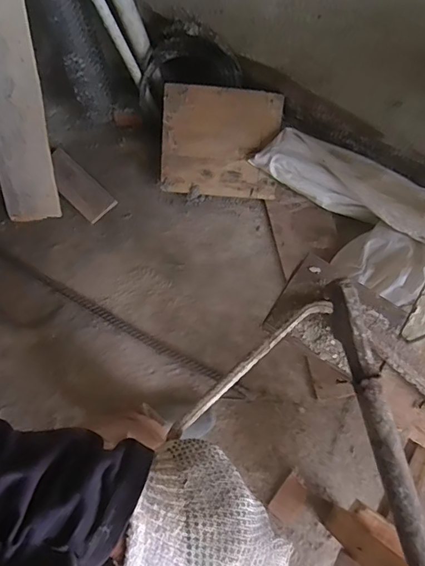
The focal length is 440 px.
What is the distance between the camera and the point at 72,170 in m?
1.505

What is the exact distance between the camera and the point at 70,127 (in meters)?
1.535

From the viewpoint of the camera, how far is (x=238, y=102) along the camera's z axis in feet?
4.606

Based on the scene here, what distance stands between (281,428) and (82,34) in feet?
4.227

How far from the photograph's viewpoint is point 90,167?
1.507 meters

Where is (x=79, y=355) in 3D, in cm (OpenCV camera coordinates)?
(-39.4, 21.5, 131.5)

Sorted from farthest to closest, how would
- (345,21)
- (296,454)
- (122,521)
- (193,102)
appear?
(193,102), (296,454), (345,21), (122,521)

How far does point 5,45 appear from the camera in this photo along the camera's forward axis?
3.636ft

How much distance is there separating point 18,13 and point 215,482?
1189 mm

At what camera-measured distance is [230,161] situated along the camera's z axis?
143.8 centimetres

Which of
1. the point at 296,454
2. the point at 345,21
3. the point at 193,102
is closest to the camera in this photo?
the point at 345,21

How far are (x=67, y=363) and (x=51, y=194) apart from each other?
533 millimetres

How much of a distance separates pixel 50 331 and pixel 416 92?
47.07 inches

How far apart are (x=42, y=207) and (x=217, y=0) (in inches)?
31.38

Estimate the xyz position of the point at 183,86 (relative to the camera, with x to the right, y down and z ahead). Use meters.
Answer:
(-0.092, -0.618, 1.398)

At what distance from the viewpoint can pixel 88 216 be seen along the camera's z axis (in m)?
1.455

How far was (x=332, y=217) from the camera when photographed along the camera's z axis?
4.652ft

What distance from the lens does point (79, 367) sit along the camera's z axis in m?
1.304

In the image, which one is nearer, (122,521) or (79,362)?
(122,521)

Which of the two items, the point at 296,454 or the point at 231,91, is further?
the point at 231,91

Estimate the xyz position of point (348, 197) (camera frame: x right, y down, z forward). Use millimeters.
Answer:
(424, -268, 1386)

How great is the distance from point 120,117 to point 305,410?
1133mm
